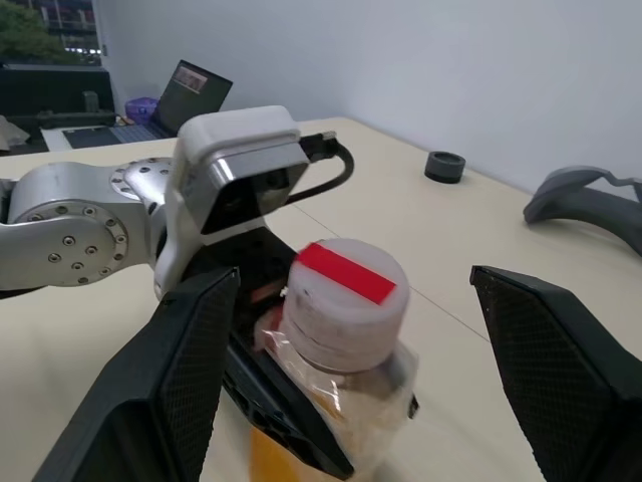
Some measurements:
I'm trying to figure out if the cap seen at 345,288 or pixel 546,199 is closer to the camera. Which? cap seen at 345,288
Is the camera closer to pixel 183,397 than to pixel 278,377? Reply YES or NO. YES
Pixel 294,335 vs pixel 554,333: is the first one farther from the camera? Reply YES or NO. YES
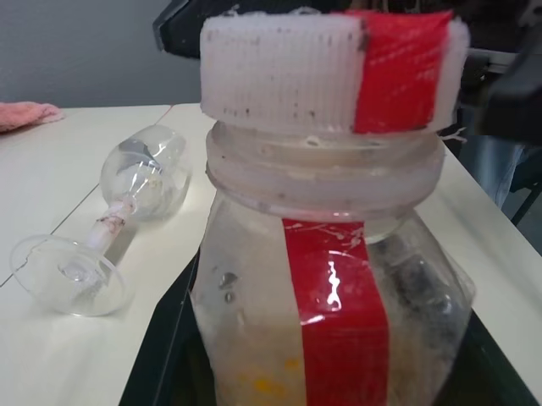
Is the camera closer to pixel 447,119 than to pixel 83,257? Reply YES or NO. YES
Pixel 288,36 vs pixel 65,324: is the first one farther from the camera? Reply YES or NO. NO
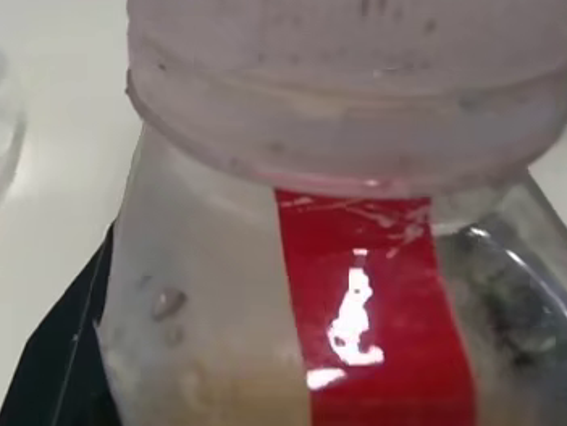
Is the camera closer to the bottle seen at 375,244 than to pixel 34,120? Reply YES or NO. YES
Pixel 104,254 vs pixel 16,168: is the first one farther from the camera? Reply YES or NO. NO
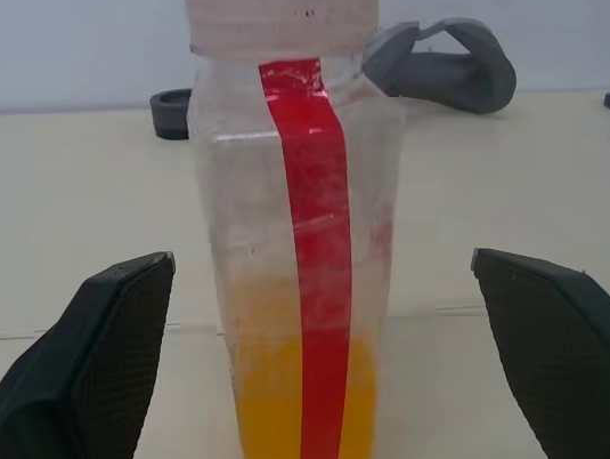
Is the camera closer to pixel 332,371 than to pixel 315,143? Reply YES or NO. NO
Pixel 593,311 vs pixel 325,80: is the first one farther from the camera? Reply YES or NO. NO
